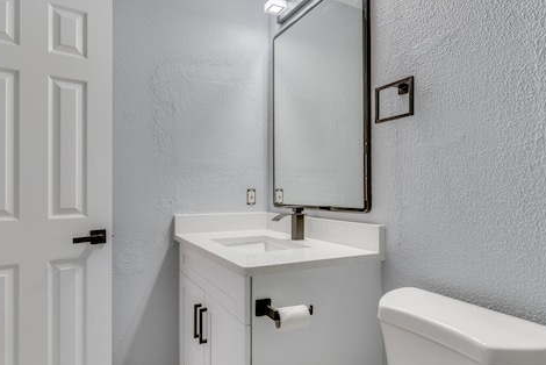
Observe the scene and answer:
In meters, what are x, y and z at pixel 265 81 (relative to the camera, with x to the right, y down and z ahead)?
(-0.05, -0.61, 2.09)

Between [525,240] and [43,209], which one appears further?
[43,209]

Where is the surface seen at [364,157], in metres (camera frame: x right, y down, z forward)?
(0.37, -0.10, 1.41)

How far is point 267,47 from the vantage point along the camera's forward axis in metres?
2.11

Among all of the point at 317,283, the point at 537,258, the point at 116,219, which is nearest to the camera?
the point at 537,258

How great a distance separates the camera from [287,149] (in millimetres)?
1904

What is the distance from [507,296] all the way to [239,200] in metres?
1.36

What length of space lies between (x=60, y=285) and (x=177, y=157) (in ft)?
2.61

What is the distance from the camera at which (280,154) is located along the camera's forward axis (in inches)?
77.3

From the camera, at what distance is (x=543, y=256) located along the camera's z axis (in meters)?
0.87

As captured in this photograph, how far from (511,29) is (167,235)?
161cm

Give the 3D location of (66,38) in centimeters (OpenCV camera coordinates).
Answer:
(-88, -61, 146)

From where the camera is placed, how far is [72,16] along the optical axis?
1.48 m

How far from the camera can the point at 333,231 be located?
60.6 inches

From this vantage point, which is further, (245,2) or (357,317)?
(245,2)

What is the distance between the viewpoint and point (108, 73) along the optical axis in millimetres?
1562

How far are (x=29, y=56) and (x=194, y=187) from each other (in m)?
0.91

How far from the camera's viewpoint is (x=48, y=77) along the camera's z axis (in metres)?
1.41

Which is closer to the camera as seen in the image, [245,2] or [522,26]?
[522,26]

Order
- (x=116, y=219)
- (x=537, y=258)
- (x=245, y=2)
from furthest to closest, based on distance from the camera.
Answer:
1. (x=245, y=2)
2. (x=116, y=219)
3. (x=537, y=258)

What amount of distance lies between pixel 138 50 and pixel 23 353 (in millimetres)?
1450

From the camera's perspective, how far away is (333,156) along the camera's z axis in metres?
1.59

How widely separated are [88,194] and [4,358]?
71 centimetres
